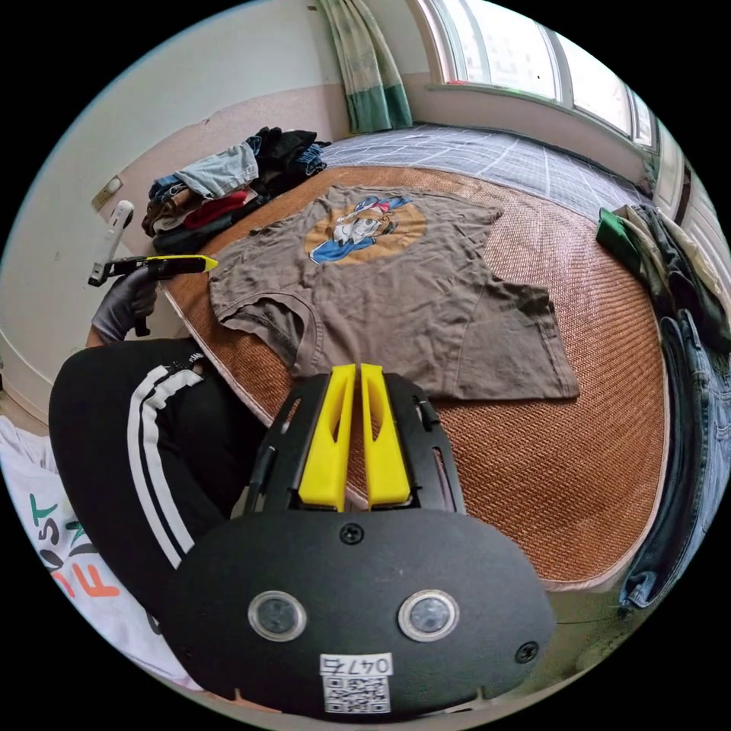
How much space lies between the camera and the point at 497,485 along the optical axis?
16.7 centimetres

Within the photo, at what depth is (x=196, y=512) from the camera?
0.675 ft

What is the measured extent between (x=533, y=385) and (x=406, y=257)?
25.4 centimetres

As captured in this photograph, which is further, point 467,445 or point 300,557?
point 467,445

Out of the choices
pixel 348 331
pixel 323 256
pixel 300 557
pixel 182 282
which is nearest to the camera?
pixel 300 557

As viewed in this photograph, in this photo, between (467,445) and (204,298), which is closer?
(467,445)

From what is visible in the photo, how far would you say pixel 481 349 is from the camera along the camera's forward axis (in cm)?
22.0

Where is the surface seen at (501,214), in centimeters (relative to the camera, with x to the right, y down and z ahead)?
(30.2, -35.6, 33.9)

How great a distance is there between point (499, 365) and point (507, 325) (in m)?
0.058

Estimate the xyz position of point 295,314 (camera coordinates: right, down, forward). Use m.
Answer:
(-0.100, -0.083, 0.283)

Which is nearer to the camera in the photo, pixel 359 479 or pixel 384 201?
pixel 359 479

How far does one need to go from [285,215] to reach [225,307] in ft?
1.197

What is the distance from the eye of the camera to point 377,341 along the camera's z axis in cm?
24.7

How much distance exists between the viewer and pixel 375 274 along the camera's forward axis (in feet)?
0.967

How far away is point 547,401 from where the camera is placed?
0.183 metres

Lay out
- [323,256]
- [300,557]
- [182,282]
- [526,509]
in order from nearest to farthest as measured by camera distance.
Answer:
[300,557], [526,509], [323,256], [182,282]

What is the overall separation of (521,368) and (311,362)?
0.244 m

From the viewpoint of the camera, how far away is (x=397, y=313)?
25.9 centimetres

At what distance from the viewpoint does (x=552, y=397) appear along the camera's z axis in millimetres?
183

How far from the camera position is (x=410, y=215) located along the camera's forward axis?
36.0 cm

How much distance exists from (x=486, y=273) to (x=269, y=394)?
1.128ft

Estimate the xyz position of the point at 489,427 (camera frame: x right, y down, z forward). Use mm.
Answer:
(124, 54, 190)

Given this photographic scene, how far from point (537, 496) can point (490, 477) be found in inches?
2.38
